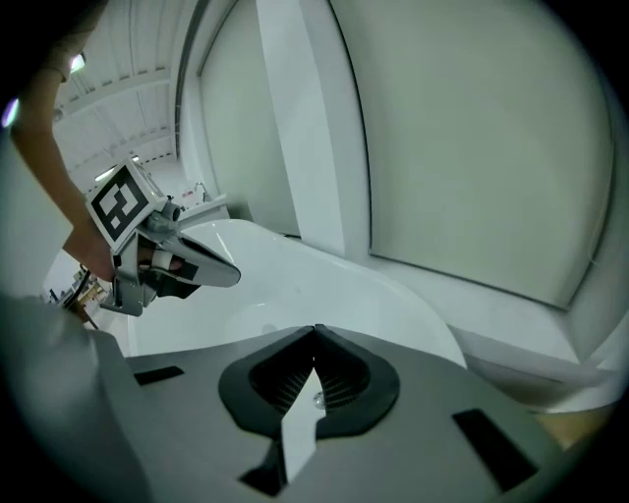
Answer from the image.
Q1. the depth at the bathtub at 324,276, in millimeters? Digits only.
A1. 483

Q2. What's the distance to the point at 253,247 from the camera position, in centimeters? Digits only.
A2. 72.1

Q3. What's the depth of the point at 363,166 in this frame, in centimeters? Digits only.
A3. 42.7

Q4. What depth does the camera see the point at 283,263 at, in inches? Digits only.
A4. 24.8

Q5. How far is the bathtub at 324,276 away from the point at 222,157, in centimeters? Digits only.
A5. 151.5

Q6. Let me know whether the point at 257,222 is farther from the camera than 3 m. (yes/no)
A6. no

